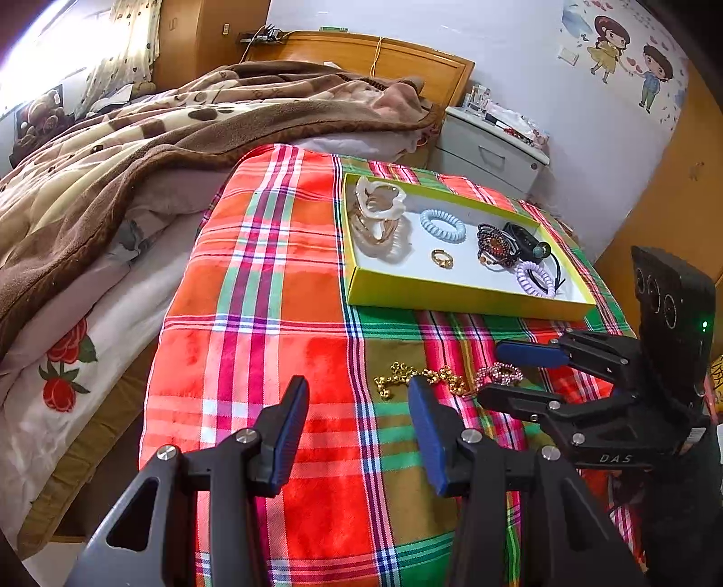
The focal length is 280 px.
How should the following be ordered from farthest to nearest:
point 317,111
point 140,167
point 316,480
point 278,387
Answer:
1. point 317,111
2. point 140,167
3. point 278,387
4. point 316,480

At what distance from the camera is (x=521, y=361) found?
0.182 meters

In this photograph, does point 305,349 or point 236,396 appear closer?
point 236,396

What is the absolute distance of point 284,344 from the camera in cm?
16.0

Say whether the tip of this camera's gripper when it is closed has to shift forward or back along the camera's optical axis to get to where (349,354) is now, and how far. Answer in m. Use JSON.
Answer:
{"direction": "forward", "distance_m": 0.036}

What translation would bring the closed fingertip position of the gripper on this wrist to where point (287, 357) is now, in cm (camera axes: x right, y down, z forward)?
(-4.0, -0.8, 2.5)

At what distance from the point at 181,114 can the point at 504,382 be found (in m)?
0.870

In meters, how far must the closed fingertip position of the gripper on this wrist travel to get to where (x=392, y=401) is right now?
0.037

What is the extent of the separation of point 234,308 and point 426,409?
13.2 centimetres

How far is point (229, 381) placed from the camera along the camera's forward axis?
0.138m

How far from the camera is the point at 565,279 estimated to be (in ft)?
0.902

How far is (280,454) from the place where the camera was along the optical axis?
0.074m

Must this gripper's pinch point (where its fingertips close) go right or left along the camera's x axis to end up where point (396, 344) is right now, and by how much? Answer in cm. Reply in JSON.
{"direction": "right", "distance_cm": 2.6}

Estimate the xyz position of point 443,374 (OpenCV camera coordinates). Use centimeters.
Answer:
(5.7, 4.2, 17.4)

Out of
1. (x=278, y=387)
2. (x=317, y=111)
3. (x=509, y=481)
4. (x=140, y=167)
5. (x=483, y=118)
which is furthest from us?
(x=483, y=118)

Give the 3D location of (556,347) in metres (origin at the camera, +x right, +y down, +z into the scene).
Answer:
(0.145, 0.027, 0.165)

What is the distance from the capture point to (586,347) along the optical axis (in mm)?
154

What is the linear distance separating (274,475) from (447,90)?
4.716 ft

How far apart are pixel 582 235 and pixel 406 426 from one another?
5.115ft

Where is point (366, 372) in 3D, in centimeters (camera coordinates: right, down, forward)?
(0.5, 3.7, 16.3)

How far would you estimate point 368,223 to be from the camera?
0.217m

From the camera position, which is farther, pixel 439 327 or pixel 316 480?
pixel 439 327

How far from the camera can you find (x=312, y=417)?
0.452ft

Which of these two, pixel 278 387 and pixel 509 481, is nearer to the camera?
pixel 509 481

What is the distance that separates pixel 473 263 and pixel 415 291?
11.2 centimetres

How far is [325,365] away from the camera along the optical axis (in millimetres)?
158

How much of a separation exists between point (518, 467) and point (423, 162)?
1.038m
